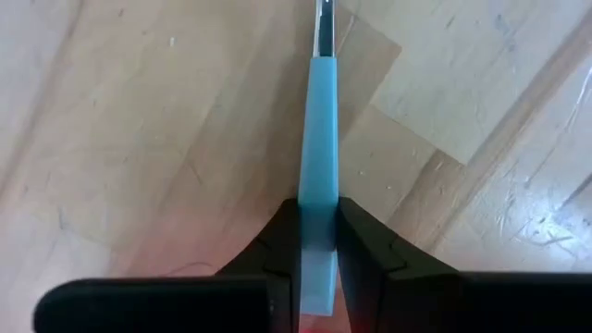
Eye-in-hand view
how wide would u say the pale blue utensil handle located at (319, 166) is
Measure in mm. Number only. 12
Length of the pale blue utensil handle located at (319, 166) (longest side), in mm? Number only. 86
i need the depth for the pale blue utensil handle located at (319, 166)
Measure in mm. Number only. 95
